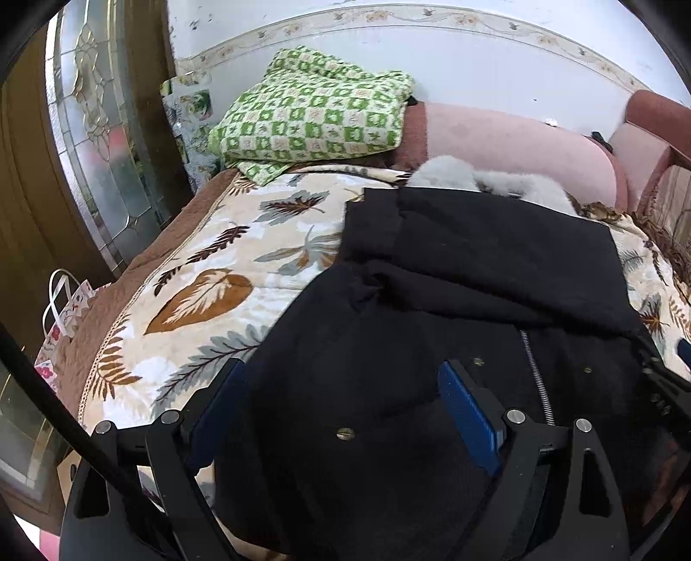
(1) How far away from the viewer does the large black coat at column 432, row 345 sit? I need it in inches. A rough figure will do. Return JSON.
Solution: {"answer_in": 9}
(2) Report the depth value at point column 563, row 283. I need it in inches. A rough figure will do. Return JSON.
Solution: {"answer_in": 9}
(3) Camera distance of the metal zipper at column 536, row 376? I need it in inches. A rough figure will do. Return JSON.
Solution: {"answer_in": 8}
